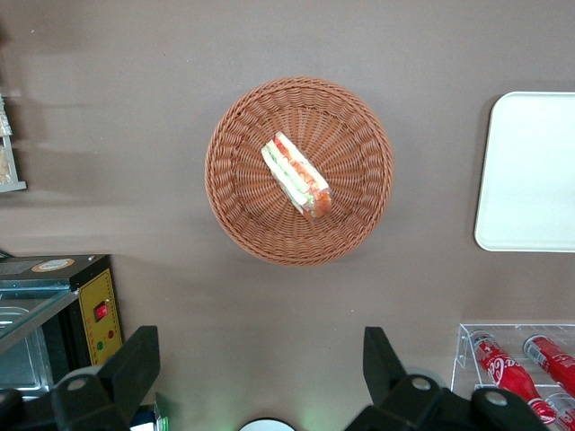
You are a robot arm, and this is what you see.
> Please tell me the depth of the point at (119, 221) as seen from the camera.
The camera is 62.2 cm from the point at (119, 221).
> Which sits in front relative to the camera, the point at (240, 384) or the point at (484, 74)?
The point at (484, 74) is nearer the lens.
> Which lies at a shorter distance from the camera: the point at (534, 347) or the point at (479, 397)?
Closer: the point at (479, 397)
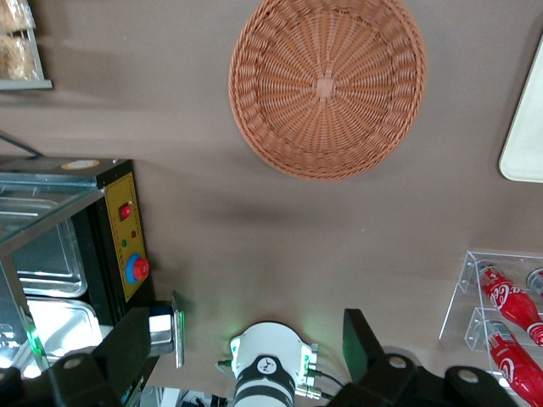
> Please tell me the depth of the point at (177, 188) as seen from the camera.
The camera is 63.8 cm from the point at (177, 188).
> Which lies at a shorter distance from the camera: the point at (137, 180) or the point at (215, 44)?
Closer: the point at (215, 44)
